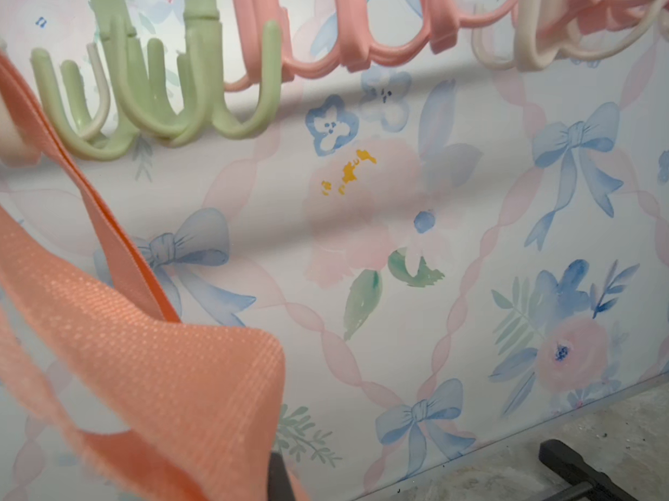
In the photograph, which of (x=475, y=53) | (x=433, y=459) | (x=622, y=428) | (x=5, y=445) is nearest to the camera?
(x=5, y=445)

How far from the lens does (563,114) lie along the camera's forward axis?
1.811 feet

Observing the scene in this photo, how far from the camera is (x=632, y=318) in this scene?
688 mm

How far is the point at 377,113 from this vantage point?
1.444 feet

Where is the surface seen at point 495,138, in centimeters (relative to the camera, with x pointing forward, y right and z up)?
(51.5, 19.5, 13.1)

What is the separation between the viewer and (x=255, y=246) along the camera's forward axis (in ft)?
1.316

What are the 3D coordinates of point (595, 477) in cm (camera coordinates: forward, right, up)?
(50.2, 30.2, -25.5)

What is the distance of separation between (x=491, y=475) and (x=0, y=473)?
1.960 ft

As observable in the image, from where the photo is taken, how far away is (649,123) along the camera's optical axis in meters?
0.616

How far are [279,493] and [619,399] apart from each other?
0.760 metres

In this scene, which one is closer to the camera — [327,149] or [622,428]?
[327,149]

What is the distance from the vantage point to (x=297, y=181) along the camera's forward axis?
0.411 m

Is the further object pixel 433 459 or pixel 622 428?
pixel 622 428

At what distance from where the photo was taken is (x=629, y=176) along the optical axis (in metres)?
0.622

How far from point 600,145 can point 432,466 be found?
482 mm

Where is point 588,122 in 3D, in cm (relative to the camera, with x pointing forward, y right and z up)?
(57.1, 32.6, 15.9)

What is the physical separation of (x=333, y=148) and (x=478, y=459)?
0.455 metres

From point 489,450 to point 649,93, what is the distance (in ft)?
1.683

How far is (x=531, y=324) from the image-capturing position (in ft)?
1.975

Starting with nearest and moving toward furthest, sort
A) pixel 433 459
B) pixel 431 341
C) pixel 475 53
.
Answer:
pixel 475 53, pixel 431 341, pixel 433 459

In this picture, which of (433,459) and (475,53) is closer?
(475,53)

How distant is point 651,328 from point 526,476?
35.1 cm

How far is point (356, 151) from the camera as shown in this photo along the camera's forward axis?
17.21 inches
